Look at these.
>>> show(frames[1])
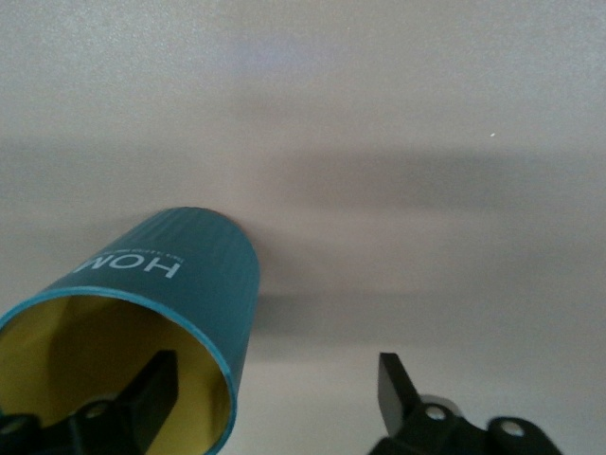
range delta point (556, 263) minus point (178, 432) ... 0.062 m.
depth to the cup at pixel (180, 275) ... 0.133 m.
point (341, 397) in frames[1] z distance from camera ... 0.241 m.
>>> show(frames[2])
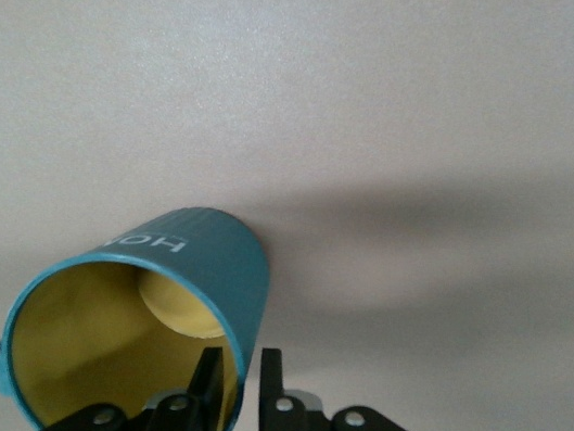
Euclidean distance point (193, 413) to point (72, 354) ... 0.081 m.
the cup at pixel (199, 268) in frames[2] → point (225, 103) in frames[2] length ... 0.096 m.
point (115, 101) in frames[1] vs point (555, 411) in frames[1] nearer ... Point (115, 101) in frames[1].
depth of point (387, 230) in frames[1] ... 0.202 m.
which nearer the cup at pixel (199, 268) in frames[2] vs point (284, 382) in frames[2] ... The cup at pixel (199, 268) in frames[2].
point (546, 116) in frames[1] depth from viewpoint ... 0.181 m.
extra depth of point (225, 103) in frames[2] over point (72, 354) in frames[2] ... 0.040 m.
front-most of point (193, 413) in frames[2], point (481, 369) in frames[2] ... Point (193, 413) in frames[2].
